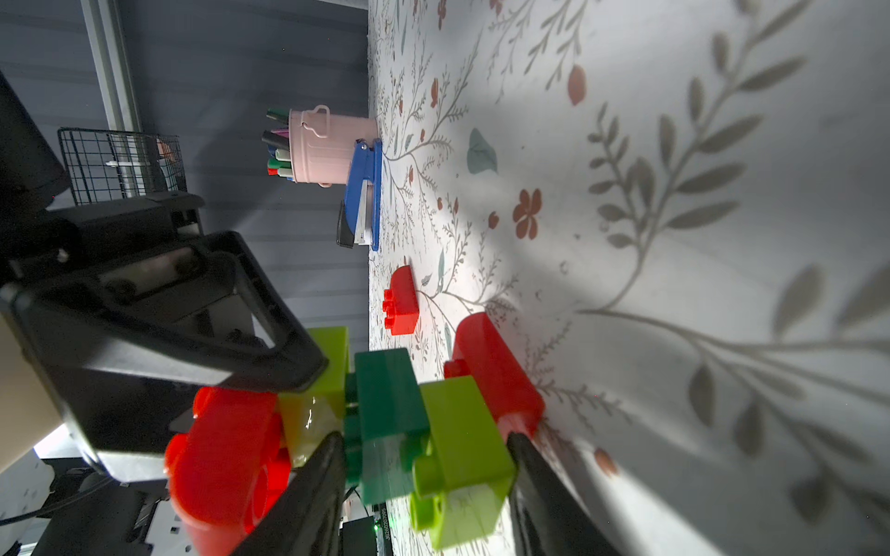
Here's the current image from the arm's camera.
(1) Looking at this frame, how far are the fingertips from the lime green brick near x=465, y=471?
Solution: 19 millimetres.
